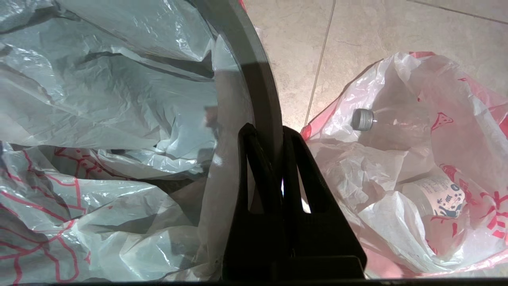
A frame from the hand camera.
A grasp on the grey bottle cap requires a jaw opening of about 0.024m.
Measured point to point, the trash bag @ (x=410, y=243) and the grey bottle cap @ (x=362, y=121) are 0.203m apart.
